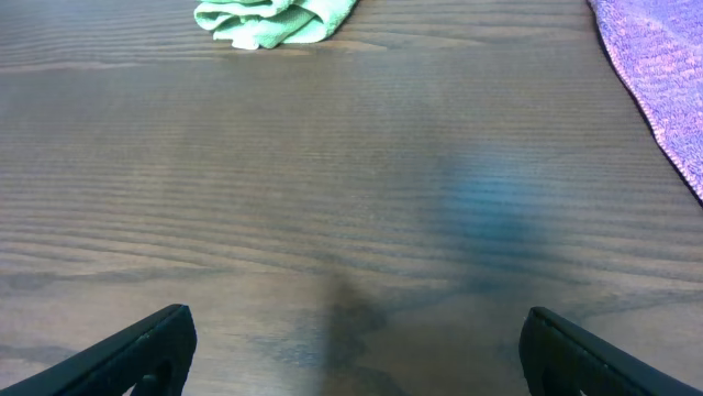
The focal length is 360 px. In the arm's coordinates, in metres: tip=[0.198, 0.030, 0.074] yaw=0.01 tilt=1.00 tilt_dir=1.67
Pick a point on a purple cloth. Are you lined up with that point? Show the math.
Purple cloth: pixel (650, 28)
Where the gripper would land if it went straight down: (376, 362)
Gap right in the image ≈ 0.198 m
Gap up in the image ≈ 0.210 m
Image right, in the arm's axes = (cos(yaw), sin(yaw)) = (cos(0.01), sin(0.01)) = (1.000, 0.010)
Image up, in the arm's axes = (-sin(yaw), cos(yaw)) = (-0.010, 1.000)
Move = gap right · image right + gap up · image up = 0.198 · (1.000, 0.010) + 0.210 · (-0.010, 1.000) = (0.196, 0.212) m
Goal = tip + move = (0.198, 0.030) + (0.196, 0.212) = (0.394, 0.242) m
Length of the move = √(0.196² + 0.212²) = 0.289 m
Lined up (within 0.02 m)? 0.289 ≥ 0.02, so no
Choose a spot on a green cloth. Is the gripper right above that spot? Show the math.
Green cloth: pixel (265, 23)
Where the gripper would land if it went straight down: (376, 362)
Gap right in the image ≈ -0.081 m
Gap up in the image ≈ 0.245 m
Image right, in the arm's axes = (cos(yaw), sin(yaw)) = (cos(0.01), sin(0.01)) = (1.000, 0.010)
Image up, in the arm's axes = (-sin(yaw), cos(yaw)) = (-0.010, 1.000)
Move = gap right · image right + gap up · image up = -0.081 · (1.000, 0.010) + 0.245 · (-0.010, 1.000) = (-0.083, 0.244) m
Goal = tip + move = (0.198, 0.030) + (-0.083, 0.244) = (0.115, 0.274) m
Length of the move = √((-0.083)² + 0.244²) = 0.258 m
Lined up (within 0.02 m)? 0.258 ≥ 0.02, so no
